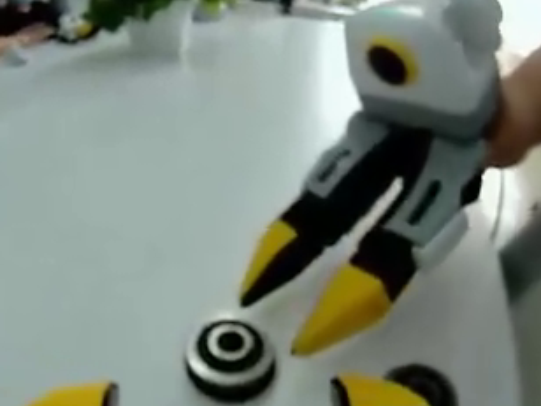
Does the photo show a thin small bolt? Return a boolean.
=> False
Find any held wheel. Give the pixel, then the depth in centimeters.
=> No held wheel in this image
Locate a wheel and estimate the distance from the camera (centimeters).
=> (x=229, y=359), 15.2 cm
